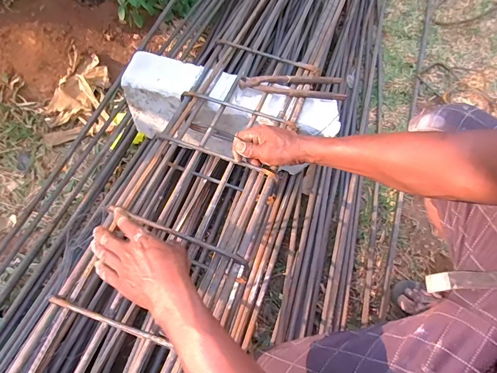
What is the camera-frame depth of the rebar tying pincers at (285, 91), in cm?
66.8
